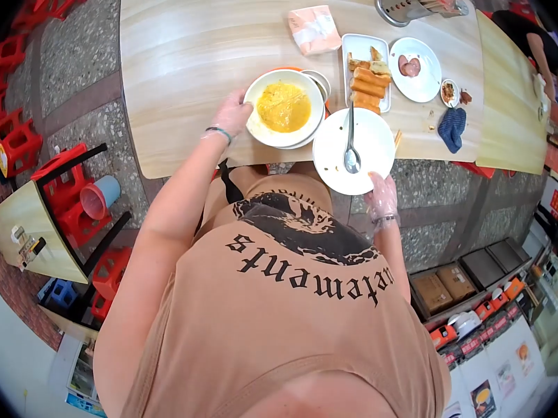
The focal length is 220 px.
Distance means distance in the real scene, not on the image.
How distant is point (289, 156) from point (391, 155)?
0.869 feet

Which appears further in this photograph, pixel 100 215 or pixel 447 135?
pixel 100 215

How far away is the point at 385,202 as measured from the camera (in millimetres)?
390

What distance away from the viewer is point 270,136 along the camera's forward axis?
0.47 m

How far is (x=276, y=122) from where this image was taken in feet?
1.52

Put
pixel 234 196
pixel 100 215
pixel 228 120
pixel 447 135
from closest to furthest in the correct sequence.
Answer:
pixel 228 120
pixel 234 196
pixel 447 135
pixel 100 215

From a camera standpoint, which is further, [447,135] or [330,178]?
[447,135]

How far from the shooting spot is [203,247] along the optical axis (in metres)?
0.20

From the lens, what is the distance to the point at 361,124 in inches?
15.32

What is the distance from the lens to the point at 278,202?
335 mm

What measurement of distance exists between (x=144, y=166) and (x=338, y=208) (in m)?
1.27

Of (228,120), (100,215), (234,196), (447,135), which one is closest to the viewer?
(228,120)

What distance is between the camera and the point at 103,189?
114.9 cm

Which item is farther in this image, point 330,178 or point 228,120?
point 330,178

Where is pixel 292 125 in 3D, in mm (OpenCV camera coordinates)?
(31, -194, 471)

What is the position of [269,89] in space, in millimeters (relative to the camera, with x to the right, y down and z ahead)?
(-20, -264, 422)

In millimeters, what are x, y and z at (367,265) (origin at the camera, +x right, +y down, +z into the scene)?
(99, 63, 219)

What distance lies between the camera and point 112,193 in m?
1.22

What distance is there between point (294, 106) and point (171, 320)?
461 mm

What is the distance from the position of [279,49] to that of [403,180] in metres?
1.37

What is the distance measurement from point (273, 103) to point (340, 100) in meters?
0.18

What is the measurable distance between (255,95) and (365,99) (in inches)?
10.65

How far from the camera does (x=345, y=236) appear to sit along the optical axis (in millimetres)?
249
